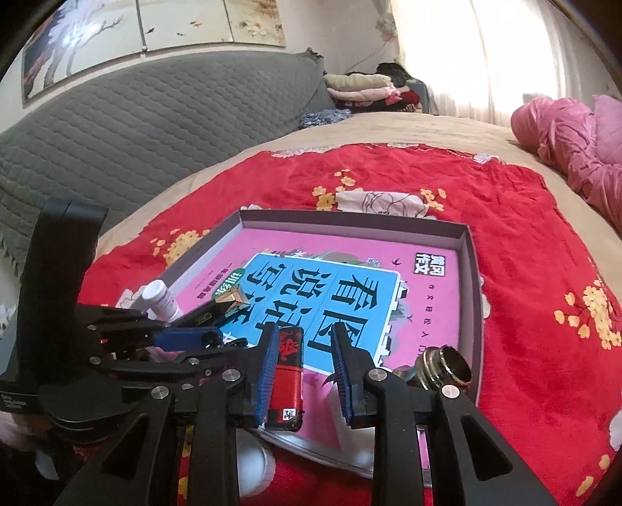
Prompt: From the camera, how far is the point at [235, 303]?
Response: 20.2 cm

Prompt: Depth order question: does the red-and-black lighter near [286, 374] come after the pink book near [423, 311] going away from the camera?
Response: no

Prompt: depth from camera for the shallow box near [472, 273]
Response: 16.2 cm

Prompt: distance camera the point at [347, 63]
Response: 177.3 cm

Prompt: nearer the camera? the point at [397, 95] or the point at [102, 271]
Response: the point at [102, 271]

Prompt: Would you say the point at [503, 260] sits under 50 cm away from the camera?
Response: yes

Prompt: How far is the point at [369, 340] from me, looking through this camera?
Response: 16.5 cm

